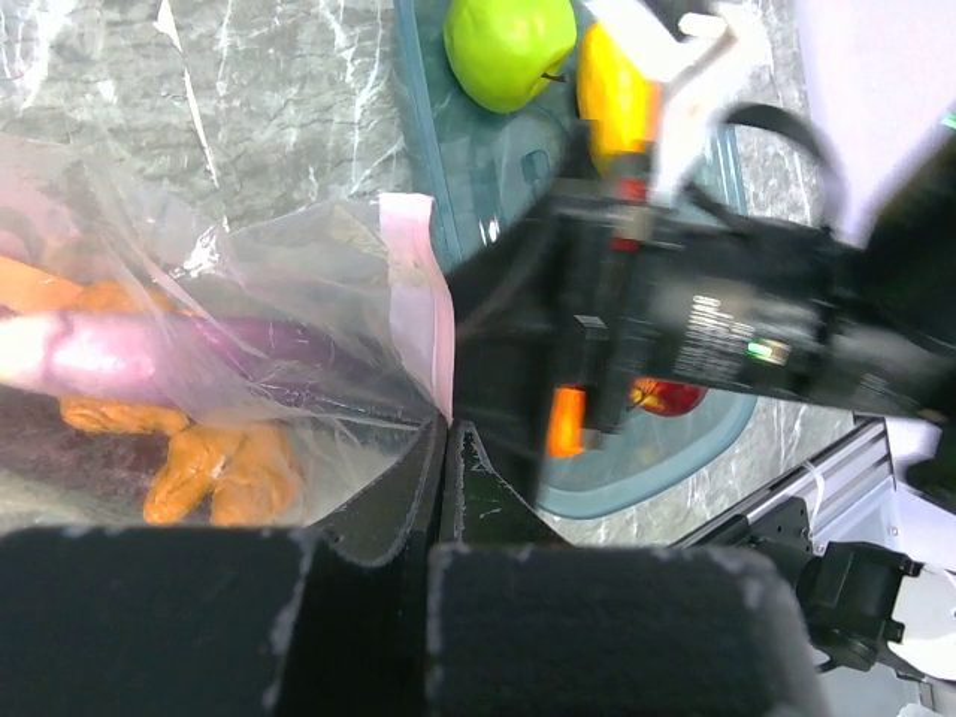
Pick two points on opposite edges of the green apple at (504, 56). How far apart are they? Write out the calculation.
Physical size ≈ 6.9 cm
Opposite edges: (448, 56), (565, 56)
Apparent size = 565 − 448 = 117 px
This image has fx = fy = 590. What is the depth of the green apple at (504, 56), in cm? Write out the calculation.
Depth = focal length × physical size ÷ apparent size = 590 × 6.9 ÷ 117 = 34.8 cm
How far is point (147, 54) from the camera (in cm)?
29.4
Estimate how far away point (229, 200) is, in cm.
31.4
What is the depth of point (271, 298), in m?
0.31
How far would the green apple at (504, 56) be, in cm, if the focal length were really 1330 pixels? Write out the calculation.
Depth = focal length × physical size ÷ apparent size = 1330 × 6.9 ÷ 117 = 78.4 cm
